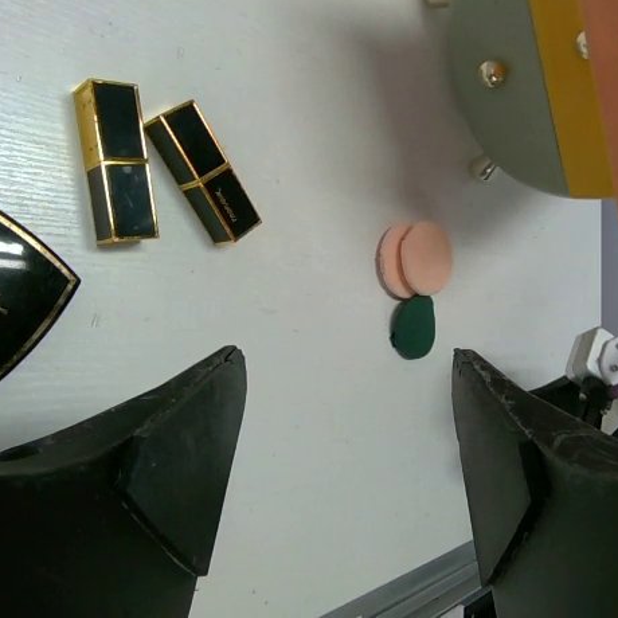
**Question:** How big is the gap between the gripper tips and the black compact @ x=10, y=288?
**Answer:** around 15.9 cm

